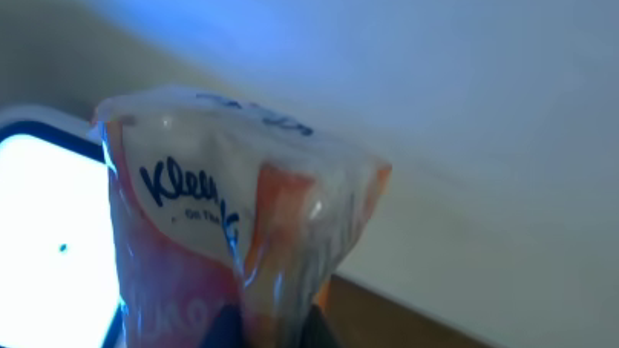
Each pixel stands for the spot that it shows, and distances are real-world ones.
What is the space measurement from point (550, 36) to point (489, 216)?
0.353 ft

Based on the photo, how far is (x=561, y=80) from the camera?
175 mm

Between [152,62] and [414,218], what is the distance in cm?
15.2

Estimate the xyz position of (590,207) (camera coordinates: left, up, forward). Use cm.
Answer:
(-12.1, -1.4, 22.6)

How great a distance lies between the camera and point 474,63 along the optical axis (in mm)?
177

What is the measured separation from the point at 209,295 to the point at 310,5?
115 millimetres

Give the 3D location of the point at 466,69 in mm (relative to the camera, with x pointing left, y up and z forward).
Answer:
(-55, 37, 180)

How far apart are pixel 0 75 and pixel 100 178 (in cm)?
11.0

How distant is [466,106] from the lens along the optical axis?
194 millimetres

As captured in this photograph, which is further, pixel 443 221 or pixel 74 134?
pixel 443 221

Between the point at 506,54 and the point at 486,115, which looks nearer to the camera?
the point at 506,54

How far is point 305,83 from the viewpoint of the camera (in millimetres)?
202

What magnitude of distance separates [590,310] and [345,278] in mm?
139

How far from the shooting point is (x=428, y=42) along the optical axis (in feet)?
0.570

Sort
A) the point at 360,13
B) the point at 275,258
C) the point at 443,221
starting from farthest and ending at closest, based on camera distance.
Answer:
the point at 443,221 → the point at 360,13 → the point at 275,258

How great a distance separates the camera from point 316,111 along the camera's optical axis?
214 millimetres

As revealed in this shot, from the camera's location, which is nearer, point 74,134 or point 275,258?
point 275,258

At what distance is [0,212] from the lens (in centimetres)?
17.5

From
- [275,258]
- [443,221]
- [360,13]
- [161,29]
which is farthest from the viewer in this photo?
[443,221]

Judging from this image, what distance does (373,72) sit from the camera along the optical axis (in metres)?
0.190

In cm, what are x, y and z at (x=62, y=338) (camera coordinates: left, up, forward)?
(9.0, -6.0, 17.6)

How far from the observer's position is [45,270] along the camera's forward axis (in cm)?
17.8

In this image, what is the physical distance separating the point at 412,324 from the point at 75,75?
250mm
